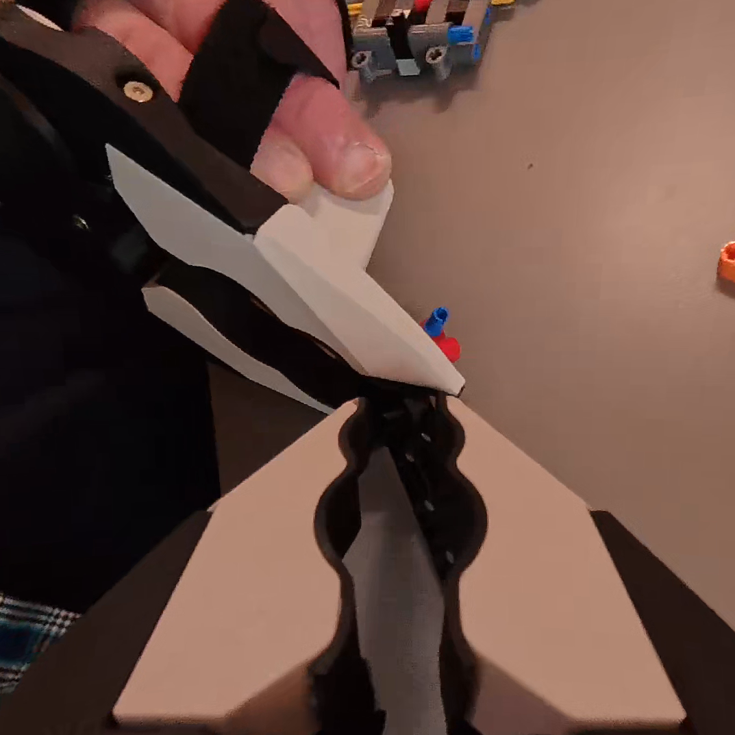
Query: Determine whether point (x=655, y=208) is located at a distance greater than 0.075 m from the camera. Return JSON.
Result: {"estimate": true}
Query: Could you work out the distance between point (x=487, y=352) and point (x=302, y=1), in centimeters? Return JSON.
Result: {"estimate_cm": 11.9}
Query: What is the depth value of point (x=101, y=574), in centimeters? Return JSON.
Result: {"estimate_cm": 20.7}
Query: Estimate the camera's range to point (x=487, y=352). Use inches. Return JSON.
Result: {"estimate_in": 7.2}
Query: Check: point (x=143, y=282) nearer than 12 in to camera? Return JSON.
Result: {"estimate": true}
